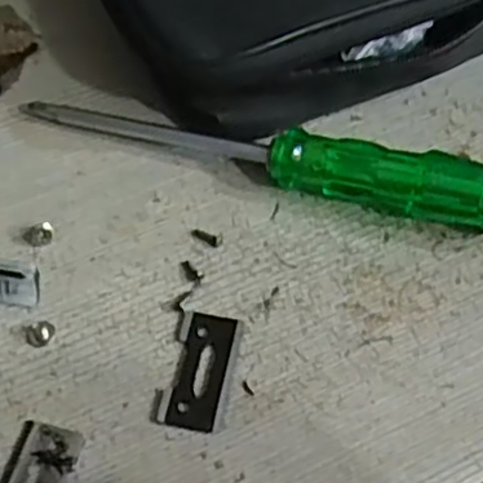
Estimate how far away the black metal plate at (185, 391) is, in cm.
25.8
